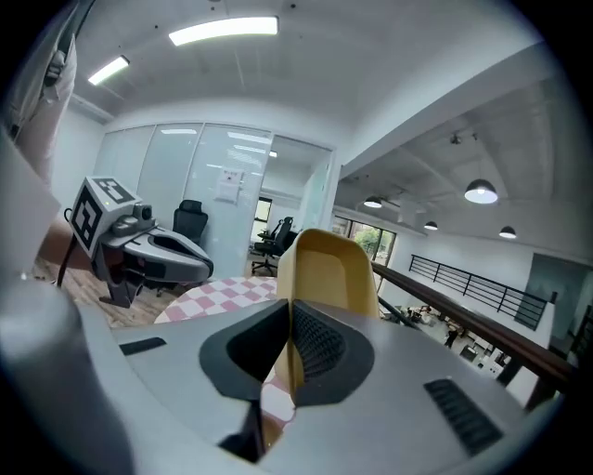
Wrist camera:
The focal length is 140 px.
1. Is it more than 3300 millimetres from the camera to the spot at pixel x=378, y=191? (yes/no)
yes
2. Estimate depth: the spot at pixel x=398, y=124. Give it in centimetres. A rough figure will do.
80
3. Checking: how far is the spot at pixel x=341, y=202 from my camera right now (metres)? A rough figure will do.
4.67
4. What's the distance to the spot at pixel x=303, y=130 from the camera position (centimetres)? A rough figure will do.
174
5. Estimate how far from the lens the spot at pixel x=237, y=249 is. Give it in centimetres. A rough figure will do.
192
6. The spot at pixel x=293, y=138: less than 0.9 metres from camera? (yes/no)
no
